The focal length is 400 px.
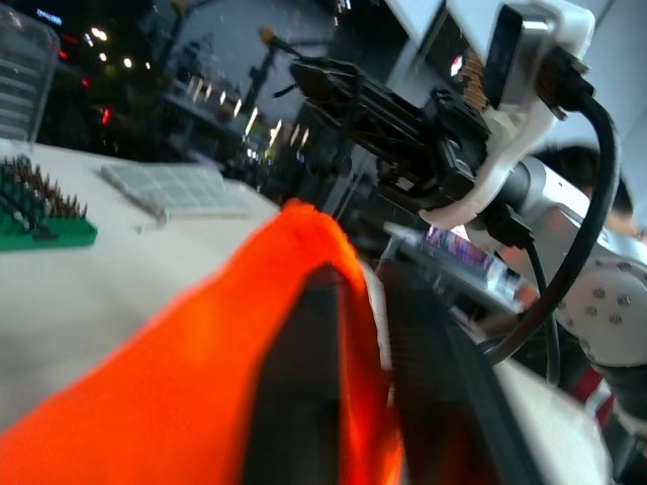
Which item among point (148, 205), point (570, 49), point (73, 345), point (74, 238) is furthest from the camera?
point (148, 205)

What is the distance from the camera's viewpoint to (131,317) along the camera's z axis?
0.303m

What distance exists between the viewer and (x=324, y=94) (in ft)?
0.642

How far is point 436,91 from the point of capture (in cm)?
22.5

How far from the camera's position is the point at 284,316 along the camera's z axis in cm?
7.7

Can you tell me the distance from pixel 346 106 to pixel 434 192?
62 millimetres

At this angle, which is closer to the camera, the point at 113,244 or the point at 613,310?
the point at 613,310

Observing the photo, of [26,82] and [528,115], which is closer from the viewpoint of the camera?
[528,115]

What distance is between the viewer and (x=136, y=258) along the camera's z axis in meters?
0.387

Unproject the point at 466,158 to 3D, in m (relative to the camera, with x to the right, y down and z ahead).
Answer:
(0.071, -0.043, 0.198)

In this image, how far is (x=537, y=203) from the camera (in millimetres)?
227

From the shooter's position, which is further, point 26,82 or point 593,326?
point 26,82

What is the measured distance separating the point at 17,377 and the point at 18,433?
0.132m

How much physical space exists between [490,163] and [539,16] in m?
0.066

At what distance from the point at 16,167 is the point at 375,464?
0.442 m

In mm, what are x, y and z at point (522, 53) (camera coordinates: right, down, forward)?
(87, -84, 172)

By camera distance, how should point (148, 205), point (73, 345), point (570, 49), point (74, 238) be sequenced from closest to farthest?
point (570, 49) < point (73, 345) < point (74, 238) < point (148, 205)

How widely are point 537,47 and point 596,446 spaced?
59.0cm

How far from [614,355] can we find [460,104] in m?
0.164

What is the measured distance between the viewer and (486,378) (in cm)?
6.4

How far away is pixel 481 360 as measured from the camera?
2.62 inches

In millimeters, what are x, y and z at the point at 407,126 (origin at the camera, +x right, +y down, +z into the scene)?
(43, -60, 204)

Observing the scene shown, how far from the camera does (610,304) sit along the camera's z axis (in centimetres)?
21.4
